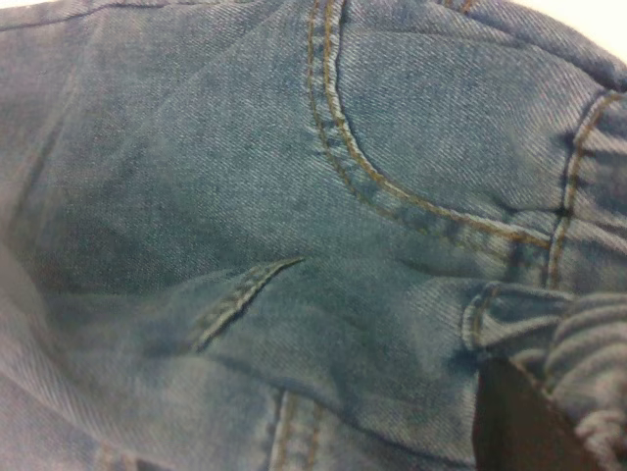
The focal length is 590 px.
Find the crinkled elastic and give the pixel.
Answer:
(588, 364)

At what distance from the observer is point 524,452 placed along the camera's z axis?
8.8 centimetres
